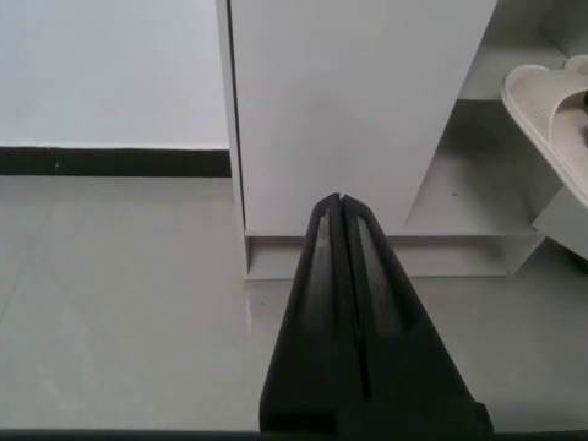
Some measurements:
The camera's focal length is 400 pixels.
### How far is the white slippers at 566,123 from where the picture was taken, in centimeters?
Around 39.8 cm.

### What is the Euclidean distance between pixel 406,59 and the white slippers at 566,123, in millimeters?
Around 177 mm.

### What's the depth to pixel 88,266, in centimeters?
Around 73.0 cm.

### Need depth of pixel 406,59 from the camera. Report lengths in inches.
Around 16.4 in.

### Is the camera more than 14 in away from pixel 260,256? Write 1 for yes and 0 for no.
1

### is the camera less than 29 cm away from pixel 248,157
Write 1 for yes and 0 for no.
0

